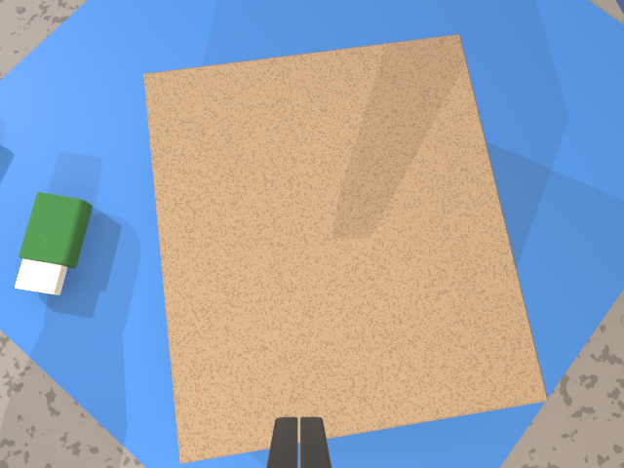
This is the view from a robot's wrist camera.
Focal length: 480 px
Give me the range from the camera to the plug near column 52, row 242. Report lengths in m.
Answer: 0.244
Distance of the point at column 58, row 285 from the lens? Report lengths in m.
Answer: 0.244
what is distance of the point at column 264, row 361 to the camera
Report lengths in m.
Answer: 0.176
